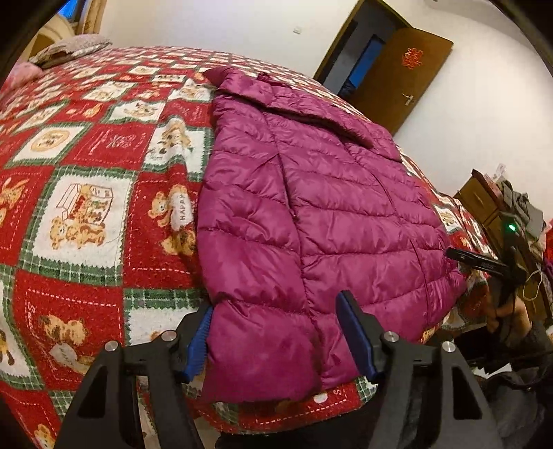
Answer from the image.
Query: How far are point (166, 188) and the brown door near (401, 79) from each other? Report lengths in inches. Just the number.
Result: 104.5
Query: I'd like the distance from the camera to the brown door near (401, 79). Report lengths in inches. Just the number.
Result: 62.0
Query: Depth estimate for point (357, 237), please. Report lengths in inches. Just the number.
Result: 7.3
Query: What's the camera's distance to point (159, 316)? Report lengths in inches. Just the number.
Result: 4.0
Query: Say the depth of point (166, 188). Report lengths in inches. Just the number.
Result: 5.8
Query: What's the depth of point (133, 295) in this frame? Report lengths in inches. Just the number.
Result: 4.0
